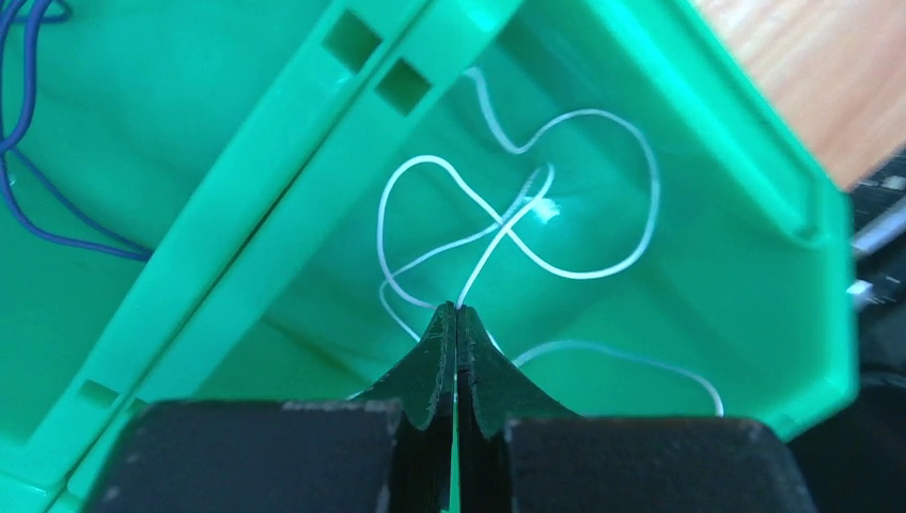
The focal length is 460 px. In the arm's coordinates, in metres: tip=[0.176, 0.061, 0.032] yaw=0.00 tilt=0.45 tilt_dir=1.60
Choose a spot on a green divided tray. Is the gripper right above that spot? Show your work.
Green divided tray: pixel (748, 192)
Spot straight below the gripper: (457, 278)
Offset right in the picture ~ 0.075 m
Offset up in the picture ~ 0.046 m
Picture right, in the arm's axes = (cos(yaw), sin(yaw)) = (cos(0.00), sin(0.00)) = (1.000, 0.000)
Picture up, in the arm's axes = (-sin(yaw), cos(yaw)) = (0.000, 1.000)
Move = offset right * picture right + offset up * picture up = 0.075 * (1.000, 0.000) + 0.046 * (0.000, 1.000) = (0.075, 0.046) m
New position = tip + move = (0.176, 0.061) + (0.075, 0.046) = (0.251, 0.107) m
Length of the move = sqrt(0.075**2 + 0.046**2) = 0.088 m
Lined up (within 0.02 m)? 0.088 >= 0.02, so no
